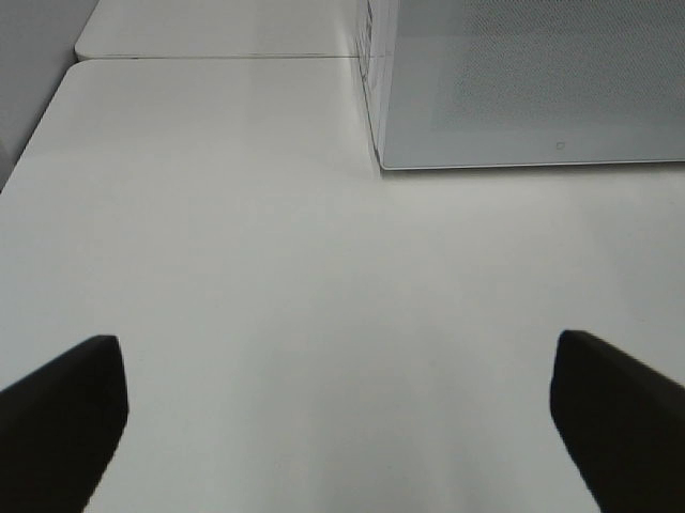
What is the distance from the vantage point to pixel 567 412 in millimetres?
115

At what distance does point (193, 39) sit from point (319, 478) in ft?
1.947

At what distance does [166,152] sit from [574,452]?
508 mm

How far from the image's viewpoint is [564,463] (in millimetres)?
323

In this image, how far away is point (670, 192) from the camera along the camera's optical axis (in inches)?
18.28

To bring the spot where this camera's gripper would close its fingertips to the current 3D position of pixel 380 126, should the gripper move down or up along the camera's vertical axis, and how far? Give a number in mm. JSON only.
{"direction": "up", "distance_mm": 127}

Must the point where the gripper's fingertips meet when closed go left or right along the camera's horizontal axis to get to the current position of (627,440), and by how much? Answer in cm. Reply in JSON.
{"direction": "right", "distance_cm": 5.1}

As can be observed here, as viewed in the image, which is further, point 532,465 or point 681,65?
point 681,65

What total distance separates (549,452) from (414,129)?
26.5cm

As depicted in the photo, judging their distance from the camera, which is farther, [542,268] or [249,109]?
[249,109]

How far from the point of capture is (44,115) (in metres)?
0.603

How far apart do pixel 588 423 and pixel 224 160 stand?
0.471 metres

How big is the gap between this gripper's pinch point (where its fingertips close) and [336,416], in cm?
24.3

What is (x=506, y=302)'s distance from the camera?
0.401 meters

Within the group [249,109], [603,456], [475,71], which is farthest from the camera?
[249,109]

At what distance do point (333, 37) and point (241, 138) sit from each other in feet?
0.734

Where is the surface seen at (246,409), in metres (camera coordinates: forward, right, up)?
(0.352, -0.062, -0.117)

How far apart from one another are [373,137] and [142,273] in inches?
9.72

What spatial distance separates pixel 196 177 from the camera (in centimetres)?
51.8

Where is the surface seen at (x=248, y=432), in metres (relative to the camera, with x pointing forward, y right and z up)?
(0.341, -0.059, -0.128)

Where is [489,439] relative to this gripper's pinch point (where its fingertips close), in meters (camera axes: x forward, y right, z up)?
(0.214, 0.094, -0.098)

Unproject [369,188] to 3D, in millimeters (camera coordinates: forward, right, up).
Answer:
(495, 27, 42)

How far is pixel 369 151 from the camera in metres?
0.532

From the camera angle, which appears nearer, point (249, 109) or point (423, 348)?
point (423, 348)

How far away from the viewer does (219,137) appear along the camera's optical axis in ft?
1.838

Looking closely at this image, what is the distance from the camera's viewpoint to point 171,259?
446 mm

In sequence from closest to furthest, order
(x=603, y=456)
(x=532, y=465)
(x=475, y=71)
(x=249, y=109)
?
(x=603, y=456)
(x=532, y=465)
(x=475, y=71)
(x=249, y=109)
